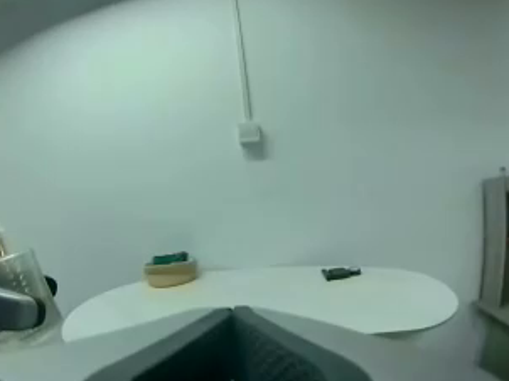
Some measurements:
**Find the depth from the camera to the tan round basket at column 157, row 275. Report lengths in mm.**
959 millimetres

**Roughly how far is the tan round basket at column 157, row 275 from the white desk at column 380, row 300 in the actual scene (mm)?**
788 millimetres

